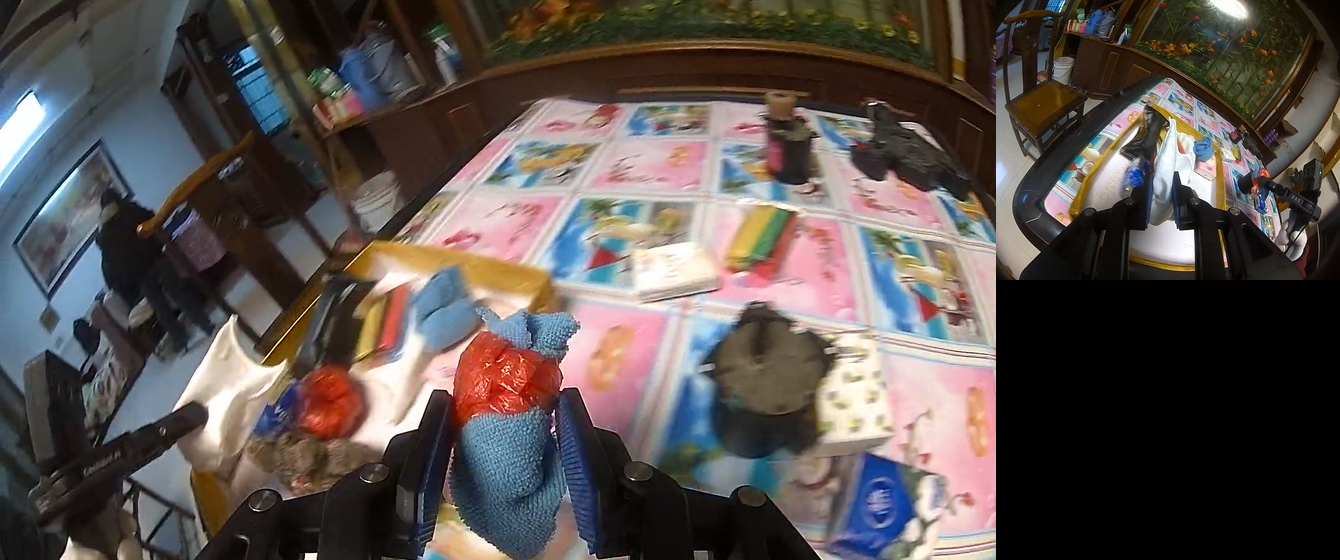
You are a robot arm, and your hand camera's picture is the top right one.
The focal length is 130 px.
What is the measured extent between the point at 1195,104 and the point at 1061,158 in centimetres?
63.3

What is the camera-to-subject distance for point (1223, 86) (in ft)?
4.281

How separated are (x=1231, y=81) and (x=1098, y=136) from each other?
152.8 centimetres

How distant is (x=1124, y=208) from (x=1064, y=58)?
2009 mm

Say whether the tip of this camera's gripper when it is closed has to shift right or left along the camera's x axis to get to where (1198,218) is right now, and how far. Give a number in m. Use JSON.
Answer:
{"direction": "right", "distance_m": 0.020}

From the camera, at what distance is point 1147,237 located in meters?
0.154

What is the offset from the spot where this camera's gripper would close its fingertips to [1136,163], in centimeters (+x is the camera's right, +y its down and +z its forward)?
(-3.9, -0.2, 7.1)

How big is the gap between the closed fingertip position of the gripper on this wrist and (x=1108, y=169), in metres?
0.111

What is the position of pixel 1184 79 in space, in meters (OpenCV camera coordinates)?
(0.238, -0.645, 1.275)

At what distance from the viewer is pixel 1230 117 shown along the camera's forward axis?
4.573 ft

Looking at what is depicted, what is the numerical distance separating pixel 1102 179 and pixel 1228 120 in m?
0.841

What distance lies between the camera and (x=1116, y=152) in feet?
0.751

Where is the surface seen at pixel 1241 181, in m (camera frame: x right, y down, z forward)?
(0.256, 0.126, 0.360)

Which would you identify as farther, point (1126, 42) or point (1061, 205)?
point (1126, 42)

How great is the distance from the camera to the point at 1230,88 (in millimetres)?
1306

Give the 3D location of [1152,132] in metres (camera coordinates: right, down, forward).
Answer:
(-0.017, -0.017, 0.250)

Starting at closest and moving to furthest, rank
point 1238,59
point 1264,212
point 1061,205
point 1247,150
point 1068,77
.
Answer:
point 1061,205, point 1264,212, point 1247,150, point 1238,59, point 1068,77

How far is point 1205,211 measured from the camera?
0.065 metres

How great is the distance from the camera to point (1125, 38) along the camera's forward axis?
1102 mm

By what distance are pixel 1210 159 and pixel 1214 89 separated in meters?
1.270

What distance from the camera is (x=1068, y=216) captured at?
0.121 metres

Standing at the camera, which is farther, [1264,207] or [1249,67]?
[1249,67]

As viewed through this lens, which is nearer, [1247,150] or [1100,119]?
[1100,119]

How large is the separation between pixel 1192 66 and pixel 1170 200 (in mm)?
1481

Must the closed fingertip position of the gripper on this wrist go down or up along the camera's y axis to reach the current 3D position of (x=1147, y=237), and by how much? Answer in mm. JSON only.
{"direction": "down", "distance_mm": 101}

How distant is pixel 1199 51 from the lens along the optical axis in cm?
111.4

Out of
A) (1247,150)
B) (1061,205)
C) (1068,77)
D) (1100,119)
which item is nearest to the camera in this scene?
(1061,205)
